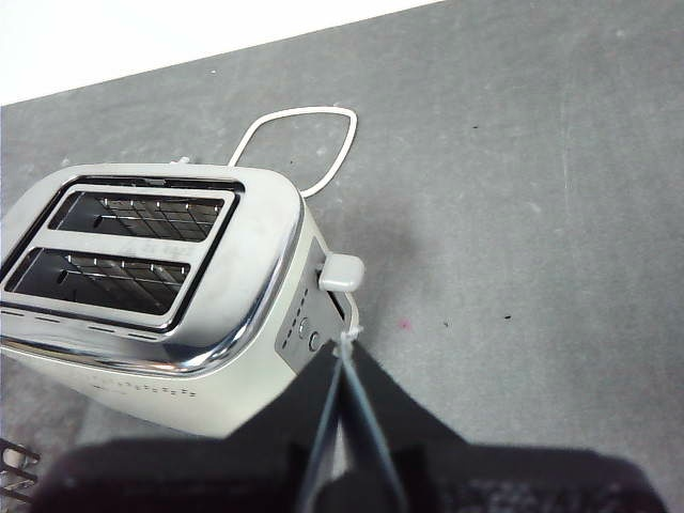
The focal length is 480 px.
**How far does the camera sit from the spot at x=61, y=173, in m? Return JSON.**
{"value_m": 0.383}

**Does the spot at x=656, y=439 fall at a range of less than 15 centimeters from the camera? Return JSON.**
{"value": false}

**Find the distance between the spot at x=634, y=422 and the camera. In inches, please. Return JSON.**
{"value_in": 13.6}

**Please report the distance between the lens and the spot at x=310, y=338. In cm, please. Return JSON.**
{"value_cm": 32.3}

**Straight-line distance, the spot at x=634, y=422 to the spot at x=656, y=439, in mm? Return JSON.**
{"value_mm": 17}

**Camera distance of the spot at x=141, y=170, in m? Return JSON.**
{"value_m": 0.358}

